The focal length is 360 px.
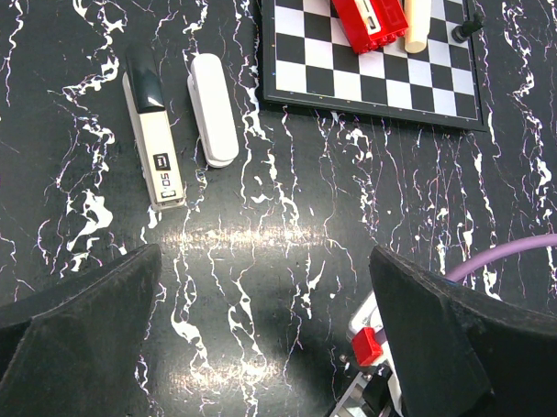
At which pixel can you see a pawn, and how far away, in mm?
(464, 30), 489 mm

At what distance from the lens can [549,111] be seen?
571mm

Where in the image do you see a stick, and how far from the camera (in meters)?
(417,16), 0.449 meters

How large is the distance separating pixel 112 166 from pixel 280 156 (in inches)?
6.92

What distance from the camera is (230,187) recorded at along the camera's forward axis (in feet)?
1.25

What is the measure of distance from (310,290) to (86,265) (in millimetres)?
223

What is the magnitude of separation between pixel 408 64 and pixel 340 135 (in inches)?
5.38

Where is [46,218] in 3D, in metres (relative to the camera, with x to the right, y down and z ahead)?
(-0.211, 0.009, 0.319)

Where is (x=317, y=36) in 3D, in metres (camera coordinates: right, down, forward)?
(0.047, -0.205, 0.428)

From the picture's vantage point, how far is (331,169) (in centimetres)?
42.5

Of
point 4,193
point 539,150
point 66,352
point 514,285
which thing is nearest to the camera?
point 66,352

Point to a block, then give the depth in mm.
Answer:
[368, 16], 451 mm

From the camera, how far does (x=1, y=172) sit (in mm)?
314

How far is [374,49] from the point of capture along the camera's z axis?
43.9 cm

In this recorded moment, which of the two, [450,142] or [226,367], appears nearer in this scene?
[226,367]

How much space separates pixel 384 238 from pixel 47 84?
0.40 m

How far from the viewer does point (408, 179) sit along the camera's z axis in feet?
1.50

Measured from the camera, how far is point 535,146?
546 millimetres

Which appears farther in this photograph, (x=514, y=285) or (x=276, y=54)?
(x=514, y=285)

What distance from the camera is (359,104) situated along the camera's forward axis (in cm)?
42.8
